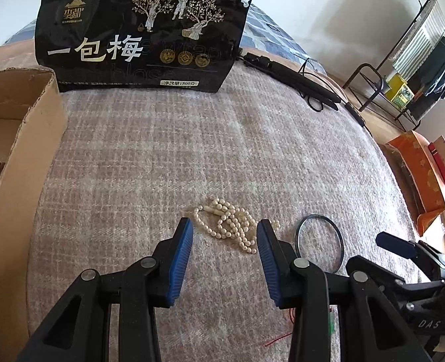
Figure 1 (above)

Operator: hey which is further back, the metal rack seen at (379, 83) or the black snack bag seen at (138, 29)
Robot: the metal rack
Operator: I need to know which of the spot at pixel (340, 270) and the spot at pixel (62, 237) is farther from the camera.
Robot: the spot at pixel (340, 270)
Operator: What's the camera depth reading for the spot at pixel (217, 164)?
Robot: approximately 19.0 cm
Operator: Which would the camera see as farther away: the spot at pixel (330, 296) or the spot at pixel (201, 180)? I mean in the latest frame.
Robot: the spot at pixel (201, 180)
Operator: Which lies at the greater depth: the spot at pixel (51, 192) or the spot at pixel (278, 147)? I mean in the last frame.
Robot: the spot at pixel (278, 147)
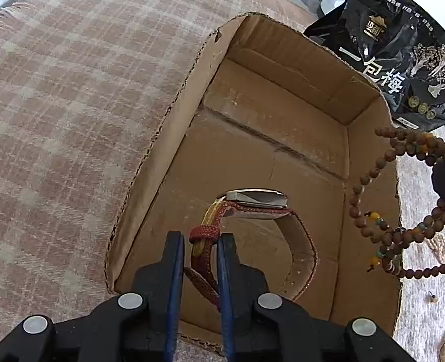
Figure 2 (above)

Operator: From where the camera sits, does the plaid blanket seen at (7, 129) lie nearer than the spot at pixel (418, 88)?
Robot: yes
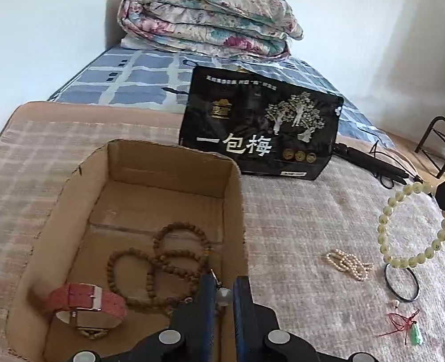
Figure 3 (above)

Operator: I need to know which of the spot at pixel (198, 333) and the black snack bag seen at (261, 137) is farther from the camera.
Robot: the black snack bag seen at (261, 137)
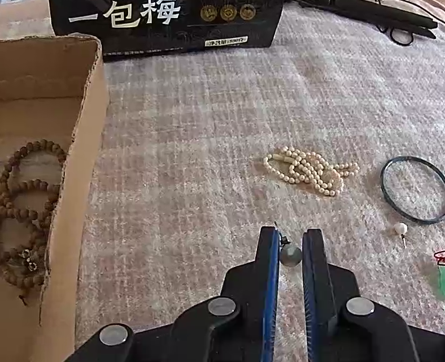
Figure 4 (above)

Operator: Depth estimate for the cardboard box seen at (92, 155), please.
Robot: approximately 24.4 cm
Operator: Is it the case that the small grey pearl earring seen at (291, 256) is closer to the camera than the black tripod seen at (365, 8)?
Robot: yes
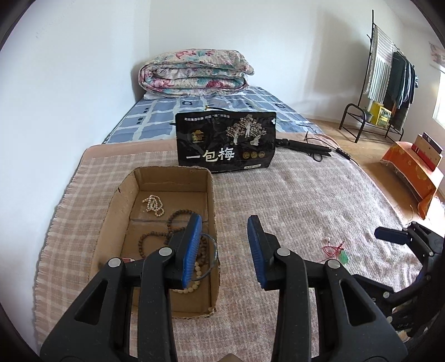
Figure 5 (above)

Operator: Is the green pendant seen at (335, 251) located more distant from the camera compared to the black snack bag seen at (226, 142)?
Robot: no
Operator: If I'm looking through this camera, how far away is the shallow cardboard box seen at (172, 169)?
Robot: approximately 32.8 cm
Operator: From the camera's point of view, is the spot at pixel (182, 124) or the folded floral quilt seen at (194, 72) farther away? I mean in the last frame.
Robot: the folded floral quilt seen at (194, 72)
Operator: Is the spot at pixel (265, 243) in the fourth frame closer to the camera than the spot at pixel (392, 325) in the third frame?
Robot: yes
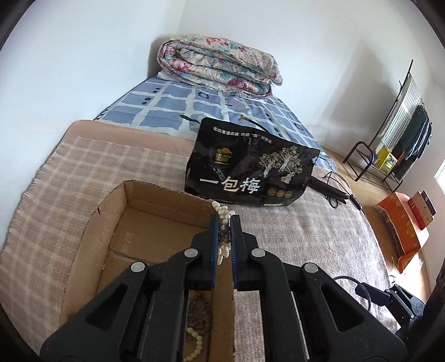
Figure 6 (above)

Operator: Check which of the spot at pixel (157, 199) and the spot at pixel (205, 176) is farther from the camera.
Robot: the spot at pixel (205, 176)
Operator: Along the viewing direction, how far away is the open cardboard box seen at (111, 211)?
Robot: approximately 19.8 cm
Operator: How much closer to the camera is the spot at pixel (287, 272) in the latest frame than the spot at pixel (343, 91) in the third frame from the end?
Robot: 25.8 cm
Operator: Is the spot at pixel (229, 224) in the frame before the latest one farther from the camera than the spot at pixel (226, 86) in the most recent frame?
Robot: no
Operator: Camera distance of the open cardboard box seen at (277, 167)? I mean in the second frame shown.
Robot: approximately 25.3 cm
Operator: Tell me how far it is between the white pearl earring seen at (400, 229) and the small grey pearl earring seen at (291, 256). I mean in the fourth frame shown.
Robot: approximately 8.9 cm
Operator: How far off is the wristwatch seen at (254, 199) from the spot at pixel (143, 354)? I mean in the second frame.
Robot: approximately 7.9 cm
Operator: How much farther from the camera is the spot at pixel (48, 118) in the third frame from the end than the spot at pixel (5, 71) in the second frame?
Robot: 8.1 cm
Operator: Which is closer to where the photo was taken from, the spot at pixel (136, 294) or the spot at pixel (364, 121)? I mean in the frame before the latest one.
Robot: the spot at pixel (136, 294)
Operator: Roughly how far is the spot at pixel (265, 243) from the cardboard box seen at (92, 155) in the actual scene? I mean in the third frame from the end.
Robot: approximately 17.7 cm
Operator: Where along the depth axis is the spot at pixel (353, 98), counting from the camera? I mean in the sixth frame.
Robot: approximately 135.7 cm
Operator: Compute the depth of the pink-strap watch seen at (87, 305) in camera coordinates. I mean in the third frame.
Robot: approximately 15.9 cm
